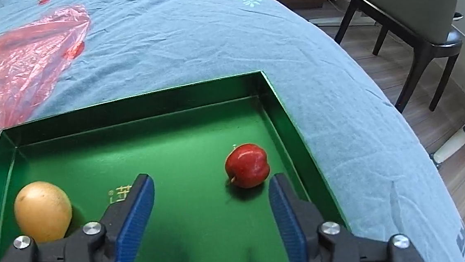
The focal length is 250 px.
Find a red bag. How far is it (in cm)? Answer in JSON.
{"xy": [8, 66], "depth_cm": 33.1}
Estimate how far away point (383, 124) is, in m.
0.23
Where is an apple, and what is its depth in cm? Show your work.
Position in the image: (246, 166)
Edge pixels: (239, 145), (255, 186)
Apparent size = √((255 - 239)² + (186 - 145)²) = 44 px
Real size ≈ 3.4 cm
Distance from the camera = focal length · real size / apparent size = 250 · 3.4 / 44 = 19.3 cm
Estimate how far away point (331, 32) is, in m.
1.35
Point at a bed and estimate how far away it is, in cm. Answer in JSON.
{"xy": [144, 10], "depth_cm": 44.2}
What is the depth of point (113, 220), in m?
0.08
